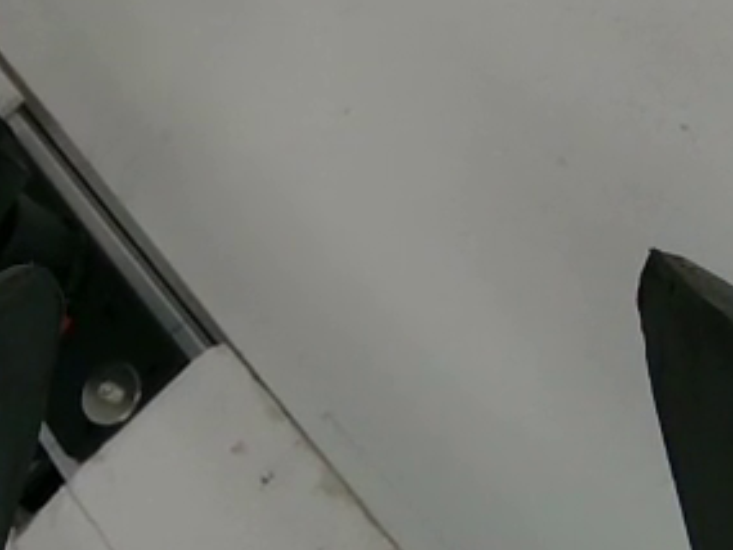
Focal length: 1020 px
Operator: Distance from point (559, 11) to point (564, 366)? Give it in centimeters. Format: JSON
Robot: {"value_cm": 17.7}
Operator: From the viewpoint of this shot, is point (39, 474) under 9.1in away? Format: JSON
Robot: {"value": false}
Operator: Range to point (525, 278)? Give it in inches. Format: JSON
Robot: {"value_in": 17.6}
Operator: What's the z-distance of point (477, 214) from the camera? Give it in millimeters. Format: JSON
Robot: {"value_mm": 465}
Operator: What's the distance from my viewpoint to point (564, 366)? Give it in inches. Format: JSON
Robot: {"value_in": 16.9}
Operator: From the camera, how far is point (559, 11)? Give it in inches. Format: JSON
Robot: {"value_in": 19.2}
